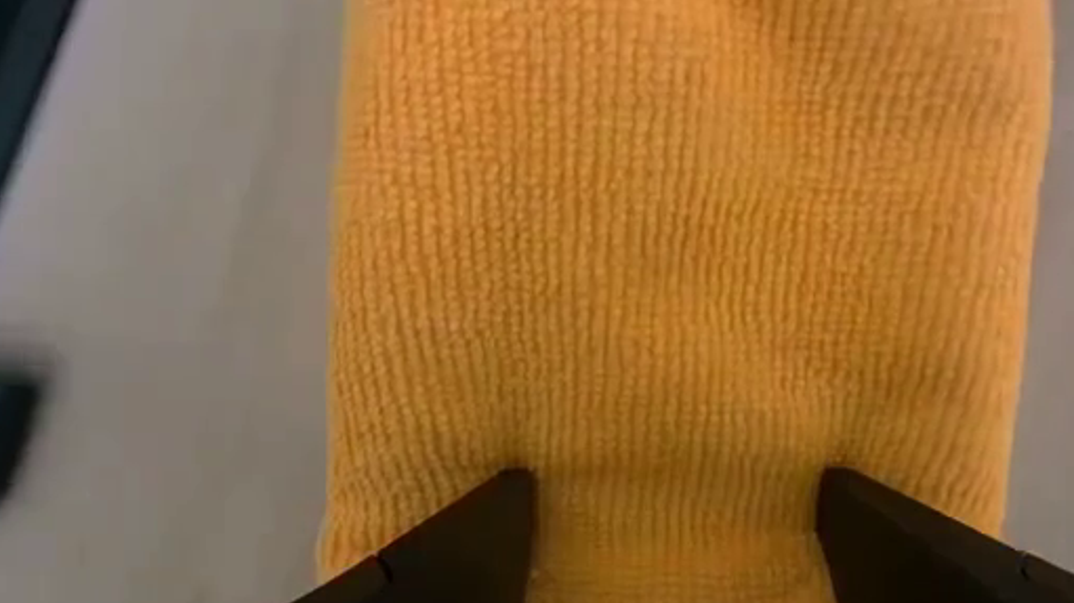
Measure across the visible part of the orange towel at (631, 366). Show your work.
Actual size ≈ 9.8 cm
Edge pixels: (332, 354), (1017, 383)
Size in the image = √((1017 − 332)² + (383 − 354)²) = 686 px
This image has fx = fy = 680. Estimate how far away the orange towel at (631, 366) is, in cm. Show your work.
Distance = focal length × actual size ÷ size in the image = 680 × 9.8 ÷ 686 = 9.7 cm
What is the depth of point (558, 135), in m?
0.091
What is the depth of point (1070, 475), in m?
0.106
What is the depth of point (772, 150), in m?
0.095
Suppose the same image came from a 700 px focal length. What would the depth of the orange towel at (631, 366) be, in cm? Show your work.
Distance = focal length × actual size ÷ size in the image = 700 × 9.8 ÷ 686 = 10.0 cm
